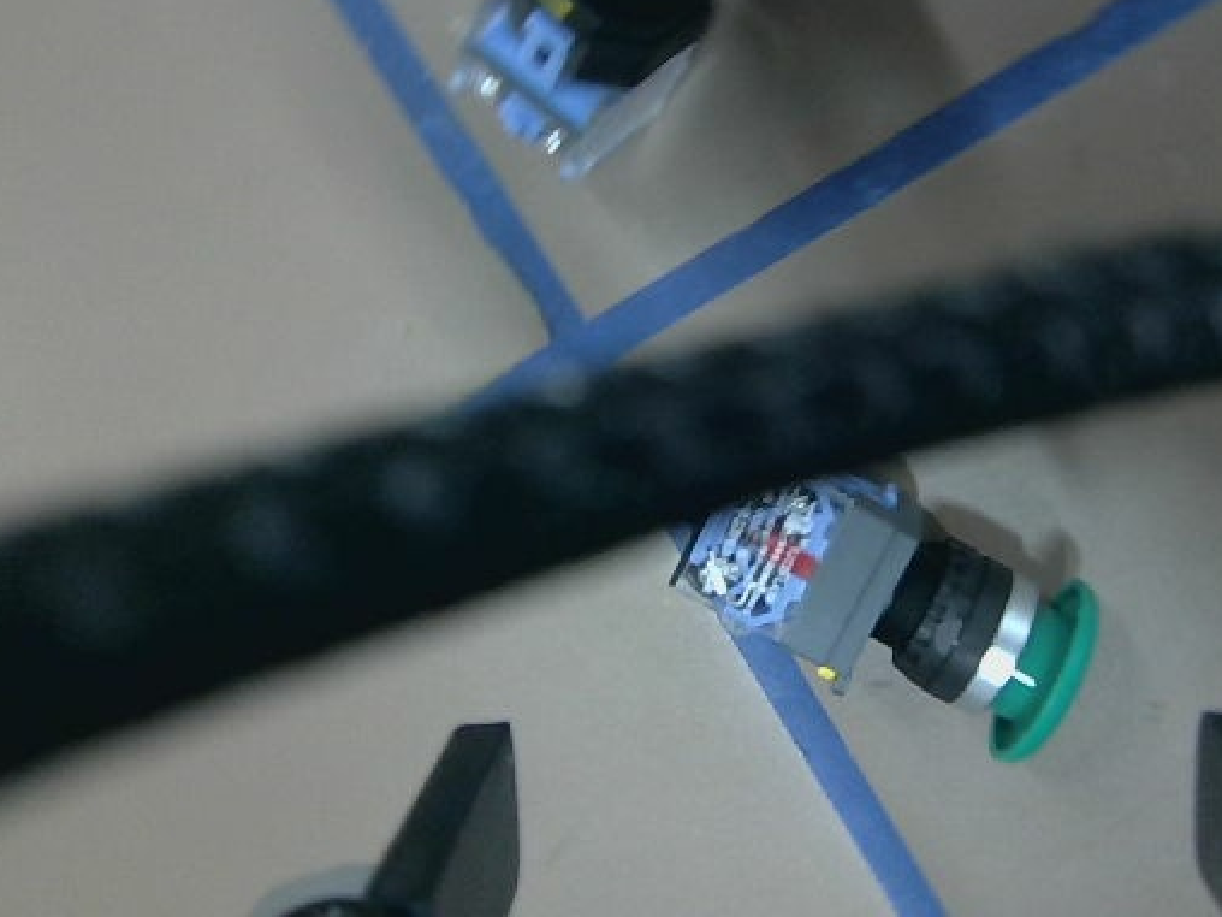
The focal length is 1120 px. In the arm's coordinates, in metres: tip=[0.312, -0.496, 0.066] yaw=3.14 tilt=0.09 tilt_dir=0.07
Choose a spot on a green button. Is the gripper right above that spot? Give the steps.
Green button: pixel (908, 602)
Spot straight below the gripper: (851, 615)
Gap right in the picture ≈ 0.010 m
Gap up in the picture ≈ 0.001 m
Picture right, in the arm's axes = (cos(yaw), sin(yaw)) = (cos(3.14), sin(3.14)) = (-1.000, 0.002)
Picture up, in the arm's axes = (-sin(yaw), cos(yaw)) = (-0.002, -1.000)
Move = gap right × picture right + gap up × picture up = 0.010 × (-1.000, 0.002) + 0.001 × (-0.002, -1.000) = (-0.010, -0.001) m
New position = tip + move = (0.312, -0.496) + (-0.010, -0.001) = (0.302, -0.497) m
Length of the move = √((-0.010)² + (-0.001)²) = 0.010 m
Lined up (within 0.02 m)? 0.010 < 0.02, so yes
